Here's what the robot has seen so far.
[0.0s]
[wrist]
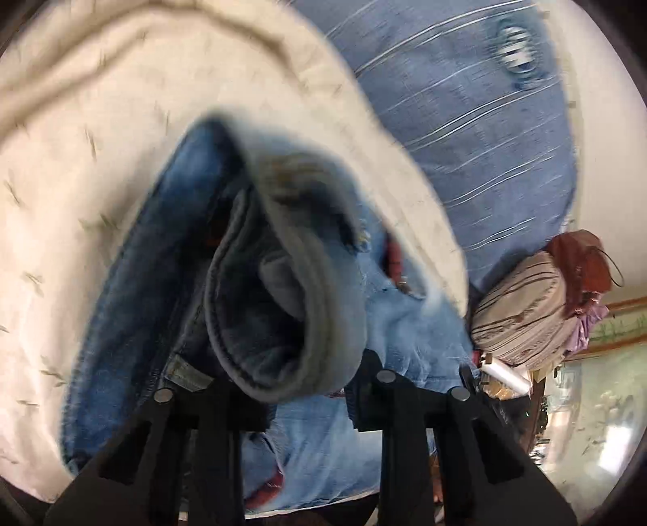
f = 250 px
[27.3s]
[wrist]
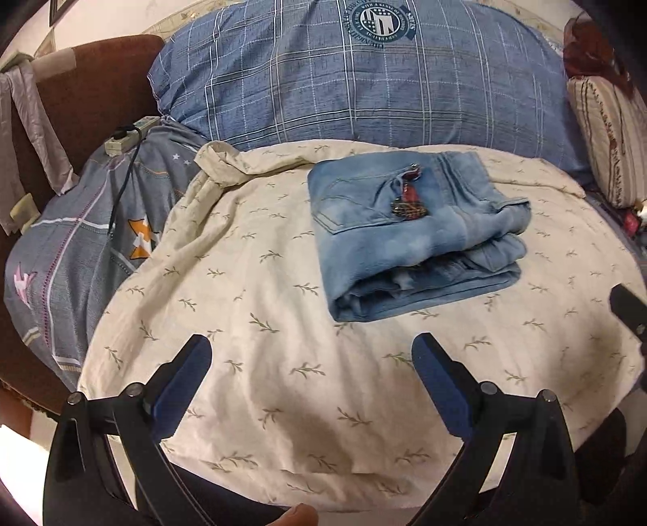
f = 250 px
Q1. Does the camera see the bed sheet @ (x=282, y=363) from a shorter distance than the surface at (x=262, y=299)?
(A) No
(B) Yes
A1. (B) Yes

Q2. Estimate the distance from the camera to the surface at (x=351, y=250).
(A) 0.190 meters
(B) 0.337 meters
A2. (A) 0.190 meters

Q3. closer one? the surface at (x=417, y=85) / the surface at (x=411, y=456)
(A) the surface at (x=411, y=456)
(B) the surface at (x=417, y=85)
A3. (A) the surface at (x=411, y=456)

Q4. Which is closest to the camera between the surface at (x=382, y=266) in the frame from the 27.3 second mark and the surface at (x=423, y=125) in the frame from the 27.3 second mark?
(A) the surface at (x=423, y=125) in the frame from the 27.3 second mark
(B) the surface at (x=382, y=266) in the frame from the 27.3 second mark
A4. (B) the surface at (x=382, y=266) in the frame from the 27.3 second mark

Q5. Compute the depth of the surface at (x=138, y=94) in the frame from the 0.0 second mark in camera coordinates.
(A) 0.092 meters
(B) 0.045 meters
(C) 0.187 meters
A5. (A) 0.092 meters

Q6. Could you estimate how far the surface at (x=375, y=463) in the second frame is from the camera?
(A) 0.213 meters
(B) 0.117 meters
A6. (B) 0.117 meters

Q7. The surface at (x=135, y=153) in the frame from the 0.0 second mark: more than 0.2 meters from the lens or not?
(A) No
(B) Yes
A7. (A) No

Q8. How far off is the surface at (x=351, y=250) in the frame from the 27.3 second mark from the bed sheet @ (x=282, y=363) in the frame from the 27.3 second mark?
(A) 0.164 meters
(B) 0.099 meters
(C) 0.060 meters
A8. (B) 0.099 meters

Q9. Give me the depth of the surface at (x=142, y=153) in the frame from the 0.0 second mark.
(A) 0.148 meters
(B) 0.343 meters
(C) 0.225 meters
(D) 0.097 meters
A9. (D) 0.097 meters

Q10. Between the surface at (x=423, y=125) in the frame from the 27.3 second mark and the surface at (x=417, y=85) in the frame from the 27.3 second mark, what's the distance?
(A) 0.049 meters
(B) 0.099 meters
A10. (B) 0.099 meters

